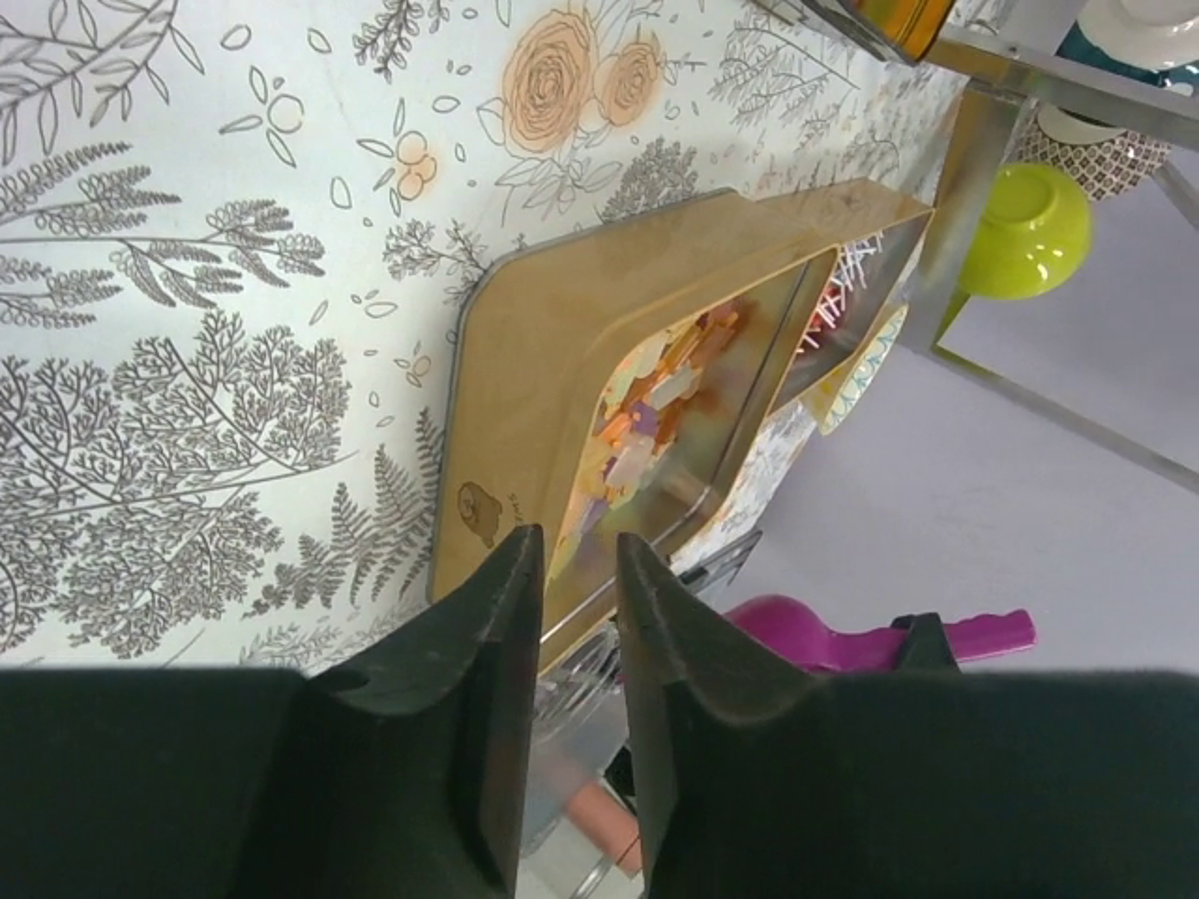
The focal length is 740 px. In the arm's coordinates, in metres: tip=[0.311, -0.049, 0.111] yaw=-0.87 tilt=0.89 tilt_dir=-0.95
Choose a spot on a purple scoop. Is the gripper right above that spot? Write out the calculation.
Purple scoop: at (780, 622)
Spot straight below the gripper: (285, 331)
Gap right in the image ≈ 0.130 m
Gap up in the image ≈ -0.230 m
Image right, in the arm's axes = (cos(yaw), sin(yaw)) = (cos(-0.87), sin(-0.87)) = (0.645, -0.764)
Image up, in the arm's axes = (-sin(yaw), cos(yaw)) = (0.764, 0.645)
Move = gap right * image right + gap up * image up = 0.130 * (0.645, -0.764) + (-0.230) * (0.764, 0.645) = (-0.092, -0.248) m
Target = tip + move = (0.311, -0.049) + (-0.092, -0.248) = (0.219, -0.297) m
Distance to move = sqrt((-0.092)^2 + (-0.248)^2) = 0.265 m
Lined up (within 0.02 m)? 0.265 >= 0.02, so no
